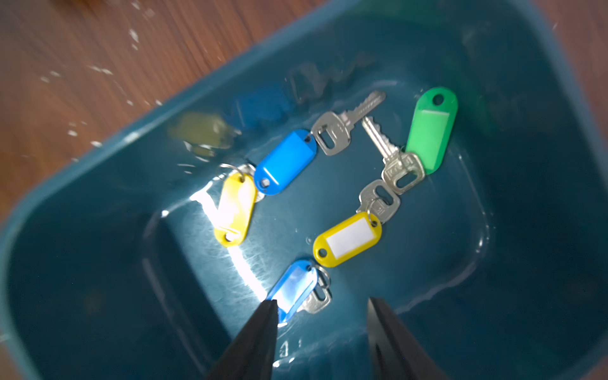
Find the gripper displacement, left-right and up-down in the camera view, that aligns it with the blue-tagged key at pixel column 290, row 157.
1.7 cm to the left, 4.4 cm up
What is the current distance between the fingertips and the edge-on blue tag at pixel column 296, row 284?
approx. 5.4 cm
hmm, the green-tagged key at pixel column 438, row 103... left of my hand or right?
right
Suppose you drive the end effector forward by 4.1 cm. Would you still come up short of the green-tagged key at pixel column 438, row 103?
yes
Moving forward 20 cm along where it's aimed, does the hand stay short of the blue-tagged key at pixel column 290, row 157?
no
